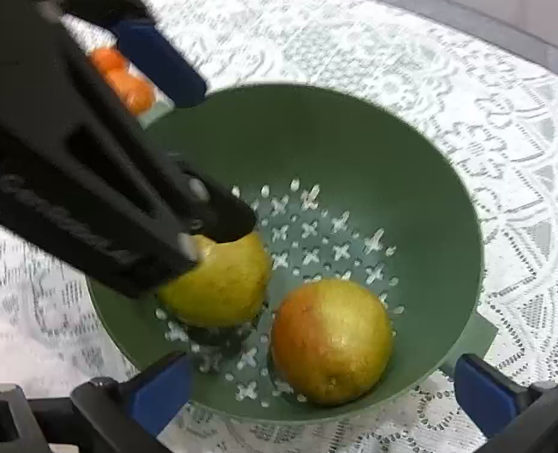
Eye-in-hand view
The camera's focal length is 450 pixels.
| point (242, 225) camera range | 16 centimeters |
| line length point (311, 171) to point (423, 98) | 16 centimeters |
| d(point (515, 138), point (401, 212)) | 19 centimeters |
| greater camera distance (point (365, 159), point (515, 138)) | Point (515, 138) |
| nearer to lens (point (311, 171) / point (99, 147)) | Point (99, 147) |
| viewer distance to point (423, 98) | 39 centimeters |
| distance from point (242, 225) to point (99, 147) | 8 centimeters |
